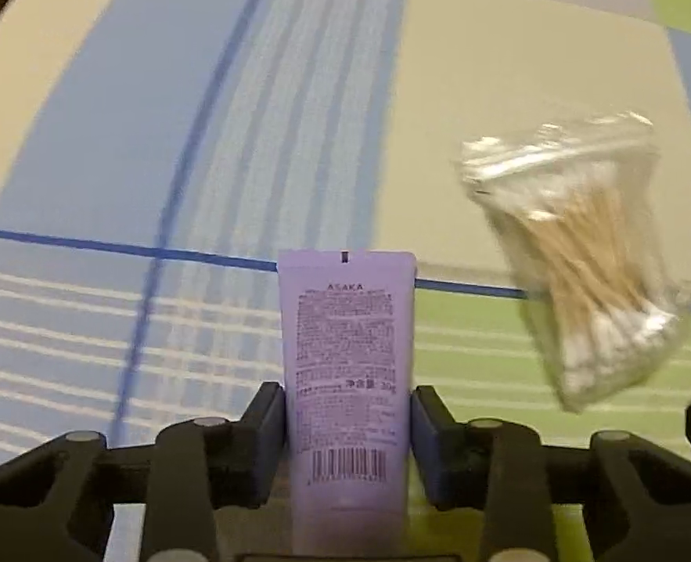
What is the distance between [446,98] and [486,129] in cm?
2.2

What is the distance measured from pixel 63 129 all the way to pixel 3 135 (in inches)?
1.18

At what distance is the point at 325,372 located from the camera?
5.99 inches

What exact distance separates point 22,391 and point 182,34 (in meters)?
0.170

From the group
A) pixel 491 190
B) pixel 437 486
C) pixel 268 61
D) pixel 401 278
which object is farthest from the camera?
pixel 268 61

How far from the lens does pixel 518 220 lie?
18.8 centimetres

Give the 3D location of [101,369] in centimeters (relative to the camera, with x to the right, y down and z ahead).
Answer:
(-7.8, 2.9, 17.5)

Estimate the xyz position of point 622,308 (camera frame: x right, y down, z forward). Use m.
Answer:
(0.086, 0.009, 0.167)

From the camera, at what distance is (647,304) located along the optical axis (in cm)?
16.6

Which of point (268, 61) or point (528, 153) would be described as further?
point (268, 61)

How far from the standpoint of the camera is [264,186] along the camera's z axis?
0.208 metres

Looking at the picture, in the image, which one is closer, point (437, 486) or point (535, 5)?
point (437, 486)

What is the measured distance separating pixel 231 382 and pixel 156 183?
8.2 cm

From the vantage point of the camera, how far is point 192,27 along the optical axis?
246 millimetres

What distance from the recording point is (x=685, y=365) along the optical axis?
18.3 centimetres

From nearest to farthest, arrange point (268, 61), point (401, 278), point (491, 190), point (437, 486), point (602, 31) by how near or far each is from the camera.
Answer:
1. point (437, 486)
2. point (401, 278)
3. point (491, 190)
4. point (268, 61)
5. point (602, 31)

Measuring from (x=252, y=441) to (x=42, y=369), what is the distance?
4.01 inches

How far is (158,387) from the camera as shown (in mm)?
173

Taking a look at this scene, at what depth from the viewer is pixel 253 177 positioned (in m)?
0.209

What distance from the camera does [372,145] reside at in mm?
218

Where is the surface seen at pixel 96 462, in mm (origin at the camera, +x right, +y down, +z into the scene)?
(-40, 30, 86)

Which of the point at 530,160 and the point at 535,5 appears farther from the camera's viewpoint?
the point at 535,5
